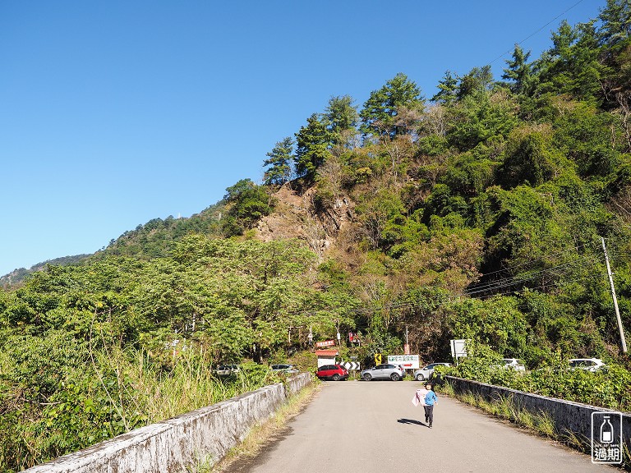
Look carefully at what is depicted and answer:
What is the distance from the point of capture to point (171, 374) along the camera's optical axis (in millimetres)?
8211

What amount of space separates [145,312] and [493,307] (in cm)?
2432

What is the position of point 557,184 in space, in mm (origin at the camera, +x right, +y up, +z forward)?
(20748, 4474, 36594)

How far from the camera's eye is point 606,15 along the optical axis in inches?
2147

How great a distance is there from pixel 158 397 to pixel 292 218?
53.6m

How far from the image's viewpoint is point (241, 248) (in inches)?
1028

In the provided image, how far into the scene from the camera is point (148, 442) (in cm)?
459

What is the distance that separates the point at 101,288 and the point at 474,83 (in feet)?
184

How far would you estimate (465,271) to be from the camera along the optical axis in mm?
38594

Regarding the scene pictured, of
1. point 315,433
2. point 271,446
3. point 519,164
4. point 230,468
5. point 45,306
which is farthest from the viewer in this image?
point 519,164

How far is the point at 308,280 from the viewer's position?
31734 mm

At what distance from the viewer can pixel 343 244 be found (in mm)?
53812

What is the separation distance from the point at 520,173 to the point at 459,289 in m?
13.4

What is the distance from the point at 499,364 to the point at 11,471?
16.2 meters

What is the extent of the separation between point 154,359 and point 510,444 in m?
8.86

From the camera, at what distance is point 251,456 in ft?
23.2

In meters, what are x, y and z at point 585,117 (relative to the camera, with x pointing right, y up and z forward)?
(25.22, 11.09, 39.88)

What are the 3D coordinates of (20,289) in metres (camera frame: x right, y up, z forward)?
(-23.62, -4.25, 34.22)

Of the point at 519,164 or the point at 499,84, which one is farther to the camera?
the point at 499,84

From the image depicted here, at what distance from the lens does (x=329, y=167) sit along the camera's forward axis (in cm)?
5922

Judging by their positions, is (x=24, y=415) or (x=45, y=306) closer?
(x=24, y=415)

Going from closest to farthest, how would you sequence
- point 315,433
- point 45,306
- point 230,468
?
point 230,468 → point 315,433 → point 45,306

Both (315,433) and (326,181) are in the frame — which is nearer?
(315,433)
